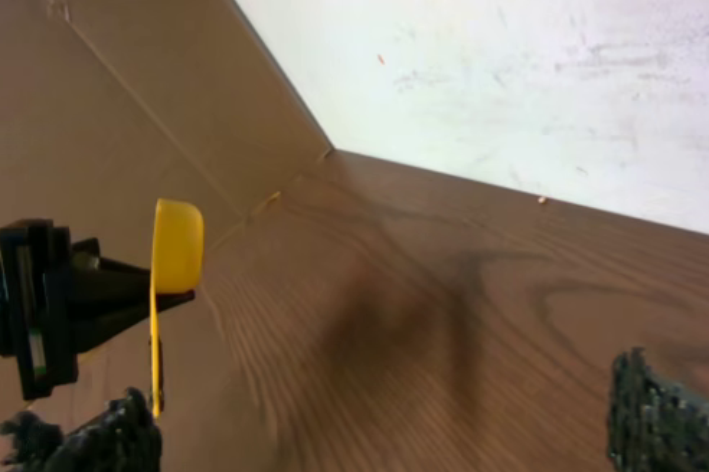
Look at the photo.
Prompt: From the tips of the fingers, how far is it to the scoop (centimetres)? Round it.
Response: Approximately 24 cm.

